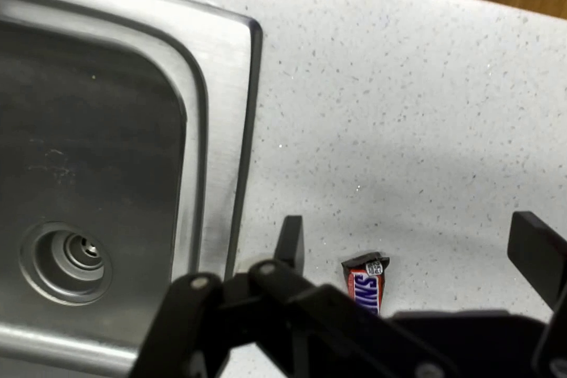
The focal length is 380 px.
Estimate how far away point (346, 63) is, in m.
0.262
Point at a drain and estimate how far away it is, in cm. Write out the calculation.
Position in the image: (65, 265)
Endpoints: (21, 247), (110, 280)
Size in pixels = sqrt((110 - 21)**2 + (280 - 247)**2) = 95 px
Real size ~ 11.2 cm
Depth = focal length * real size / size in pixels = 380 * 11.2 / 95 = 44.8 cm
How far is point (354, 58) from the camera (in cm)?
26.1
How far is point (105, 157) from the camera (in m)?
0.423
